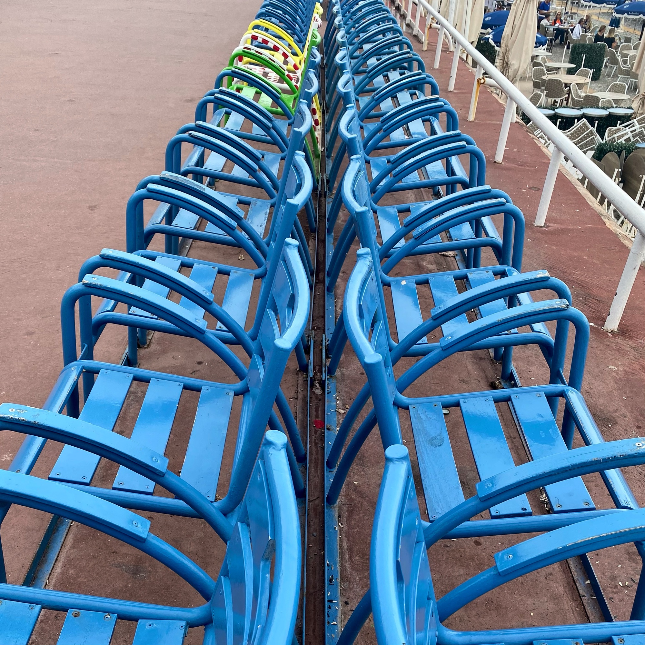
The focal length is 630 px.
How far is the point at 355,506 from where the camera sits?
2.06 m

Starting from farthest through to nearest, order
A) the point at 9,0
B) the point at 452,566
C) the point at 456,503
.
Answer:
1. the point at 9,0
2. the point at 452,566
3. the point at 456,503

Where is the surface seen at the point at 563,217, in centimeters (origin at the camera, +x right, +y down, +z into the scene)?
(155, -68, 406)

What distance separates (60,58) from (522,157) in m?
5.13

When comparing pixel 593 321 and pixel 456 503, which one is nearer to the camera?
pixel 456 503

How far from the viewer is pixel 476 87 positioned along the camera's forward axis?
5414 mm

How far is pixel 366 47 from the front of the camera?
235 inches

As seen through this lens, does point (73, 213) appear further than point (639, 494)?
Yes

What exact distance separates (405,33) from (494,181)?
6.44 meters

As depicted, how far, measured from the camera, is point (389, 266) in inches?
98.5

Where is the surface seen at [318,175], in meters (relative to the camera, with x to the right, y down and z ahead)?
(-0.03, -0.98, 4.18)

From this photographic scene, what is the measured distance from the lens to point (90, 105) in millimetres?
5637

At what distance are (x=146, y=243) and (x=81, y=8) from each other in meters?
8.97

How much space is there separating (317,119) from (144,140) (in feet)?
4.92

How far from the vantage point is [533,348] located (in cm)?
284

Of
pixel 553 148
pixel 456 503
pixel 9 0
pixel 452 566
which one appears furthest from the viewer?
pixel 9 0

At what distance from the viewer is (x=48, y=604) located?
1239 millimetres

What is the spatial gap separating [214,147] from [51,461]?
141 centimetres

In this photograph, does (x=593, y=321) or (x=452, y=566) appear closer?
(x=452, y=566)

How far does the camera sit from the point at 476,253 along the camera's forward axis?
289cm

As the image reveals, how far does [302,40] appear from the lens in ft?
19.0

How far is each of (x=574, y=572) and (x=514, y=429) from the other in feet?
1.99

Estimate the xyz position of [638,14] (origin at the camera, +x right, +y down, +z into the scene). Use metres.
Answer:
(12.01, -11.68, 23.94)
